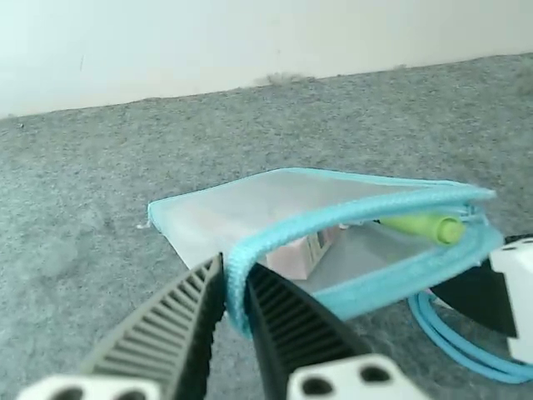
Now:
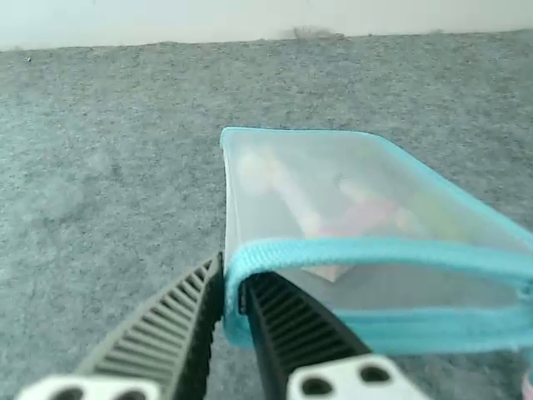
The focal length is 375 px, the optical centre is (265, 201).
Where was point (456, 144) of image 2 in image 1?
[426, 170]
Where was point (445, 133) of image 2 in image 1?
[415, 161]
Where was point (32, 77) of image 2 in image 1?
[25, 141]
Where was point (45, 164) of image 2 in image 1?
[40, 224]
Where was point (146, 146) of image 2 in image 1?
[136, 198]
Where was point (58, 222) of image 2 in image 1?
[55, 279]
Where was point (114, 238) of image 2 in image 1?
[109, 290]
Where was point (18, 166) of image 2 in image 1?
[15, 228]
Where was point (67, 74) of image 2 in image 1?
[57, 136]
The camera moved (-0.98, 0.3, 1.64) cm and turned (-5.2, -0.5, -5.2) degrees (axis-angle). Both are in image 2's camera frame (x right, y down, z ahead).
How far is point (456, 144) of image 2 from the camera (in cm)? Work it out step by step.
Same point in image 1: (426, 170)
Lens distortion: small
Without the rotation = (426, 170) rotated by (5.2, 0.5, 5.2) degrees = (435, 150)
Disparity in x = 435 - 456 = -21 px
Pixels from centre = 435 - 265 = 170 px
Depth = (focal length × move right - pixels from centre × move ahead) / disparity = (375 × (-0.98) - 170 × 1.64) / (-21) = (-367.5 - 278.8) / (-21) = -646.3 / (-21) = 30.8 cm
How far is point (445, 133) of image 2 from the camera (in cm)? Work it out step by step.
Same point in image 1: (415, 161)
Lens distortion: small
Without the rotation = (415, 161) rotated by (5.2, 0.5, 5.2) degrees = (425, 140)
Disparity in x = 425 - 445 = -20 px
Pixels from centre = 425 - 265 = 160 px
Depth = (focal length × move right - pixels from centre × move ahead) / disparity = (375 × (-0.98) - 160 × 1.64) / (-20) = (-367.5 - 262.4) / (-20) = -629.9 / (-20) = 31.5 cm
